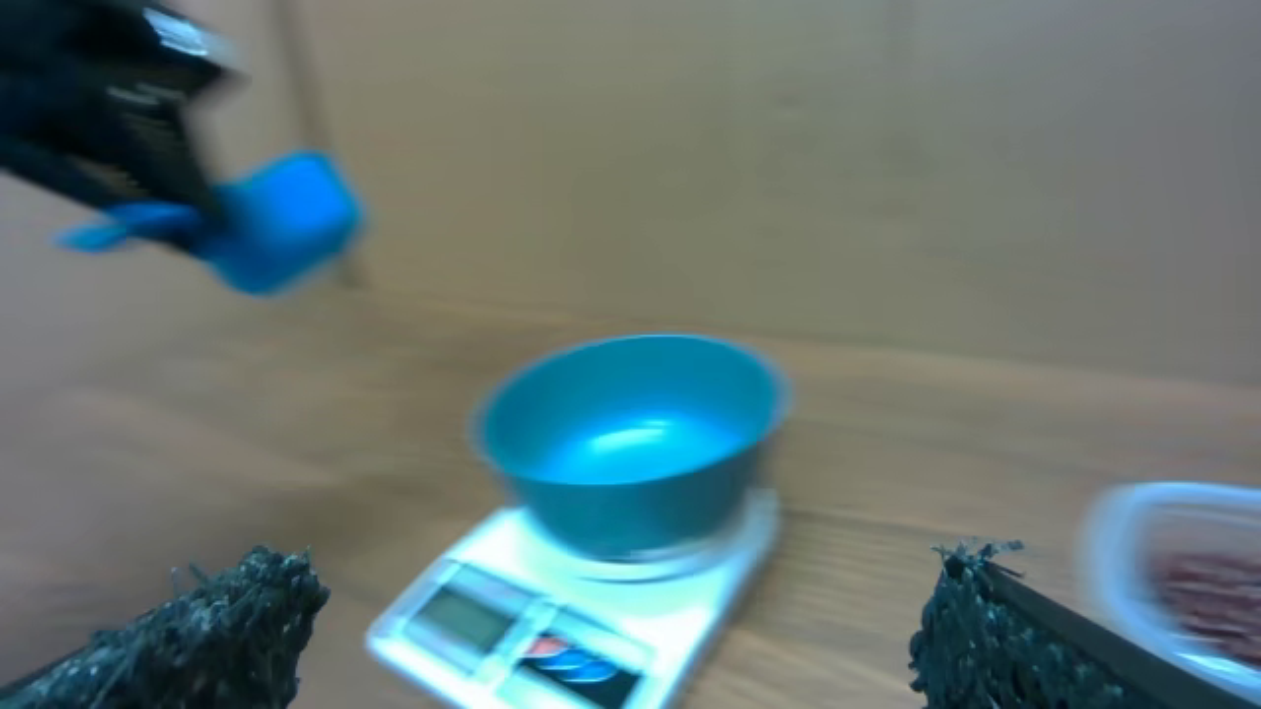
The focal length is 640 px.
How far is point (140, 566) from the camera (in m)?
0.43
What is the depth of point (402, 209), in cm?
91.8
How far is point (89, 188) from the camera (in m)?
0.27
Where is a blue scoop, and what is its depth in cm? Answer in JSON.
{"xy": [296, 215], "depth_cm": 32.8}
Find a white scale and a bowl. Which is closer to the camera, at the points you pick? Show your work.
White scale: pixel (527, 627), depth ≈ 31.9 cm
Bowl: pixel (623, 430), depth ≈ 42.8 cm
Depths: 31.9 < 42.8
Closer: white scale
